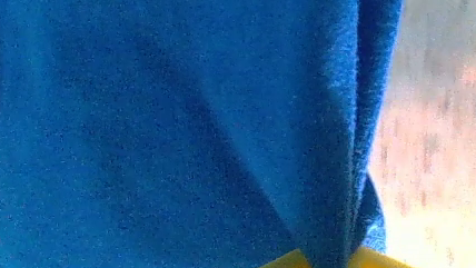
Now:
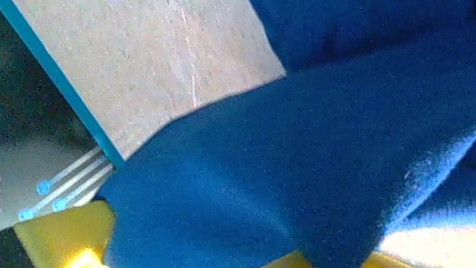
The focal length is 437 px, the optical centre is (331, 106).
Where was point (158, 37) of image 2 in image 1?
out of view
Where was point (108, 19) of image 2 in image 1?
out of view
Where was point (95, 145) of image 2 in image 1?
out of view
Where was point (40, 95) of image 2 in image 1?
out of view
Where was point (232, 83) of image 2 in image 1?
out of view
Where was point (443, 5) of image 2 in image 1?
out of view
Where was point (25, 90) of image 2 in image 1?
out of view
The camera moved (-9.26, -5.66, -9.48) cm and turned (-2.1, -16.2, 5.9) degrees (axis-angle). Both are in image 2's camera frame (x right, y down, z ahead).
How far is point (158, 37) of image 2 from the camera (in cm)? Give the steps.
In image 1: out of view, so can't triangulate
Depth: about 38.3 cm
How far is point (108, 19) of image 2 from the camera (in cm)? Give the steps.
In image 1: out of view, so can't triangulate
Depth: about 41.5 cm
